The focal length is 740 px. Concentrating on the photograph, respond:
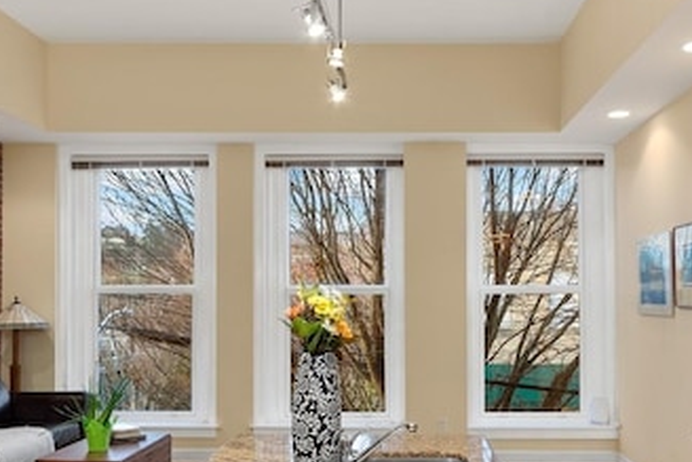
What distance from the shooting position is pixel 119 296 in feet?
20.4

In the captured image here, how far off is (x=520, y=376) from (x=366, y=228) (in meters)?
1.76

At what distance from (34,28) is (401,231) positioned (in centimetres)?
307

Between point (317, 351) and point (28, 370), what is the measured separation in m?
4.93

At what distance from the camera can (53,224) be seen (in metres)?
6.20

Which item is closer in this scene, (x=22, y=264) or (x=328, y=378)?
(x=328, y=378)

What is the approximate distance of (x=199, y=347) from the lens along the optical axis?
6090 millimetres

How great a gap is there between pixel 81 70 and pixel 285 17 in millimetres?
1726

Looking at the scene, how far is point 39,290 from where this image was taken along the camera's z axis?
6.15 m

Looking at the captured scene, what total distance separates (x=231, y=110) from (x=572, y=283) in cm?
305

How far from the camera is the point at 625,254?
18.2ft

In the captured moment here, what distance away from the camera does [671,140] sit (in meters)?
4.64

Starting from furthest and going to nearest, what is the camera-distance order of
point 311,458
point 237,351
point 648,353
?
1. point 237,351
2. point 648,353
3. point 311,458

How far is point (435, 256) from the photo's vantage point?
5.80 metres

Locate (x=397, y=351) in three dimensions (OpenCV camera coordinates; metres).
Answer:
(0.43, 0.99, 5.97)

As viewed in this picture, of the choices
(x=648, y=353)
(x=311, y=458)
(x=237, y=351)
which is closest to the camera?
(x=311, y=458)

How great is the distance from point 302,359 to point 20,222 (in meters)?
4.94

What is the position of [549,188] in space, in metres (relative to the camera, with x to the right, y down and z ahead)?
(1.70, -0.34, 6.06)

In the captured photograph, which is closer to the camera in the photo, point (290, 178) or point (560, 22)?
point (560, 22)

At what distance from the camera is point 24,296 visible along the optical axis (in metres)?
6.15

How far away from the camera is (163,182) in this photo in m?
6.26

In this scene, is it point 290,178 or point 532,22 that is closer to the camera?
point 532,22

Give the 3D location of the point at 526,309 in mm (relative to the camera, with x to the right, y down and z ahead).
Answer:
(1498, 650, 5983)
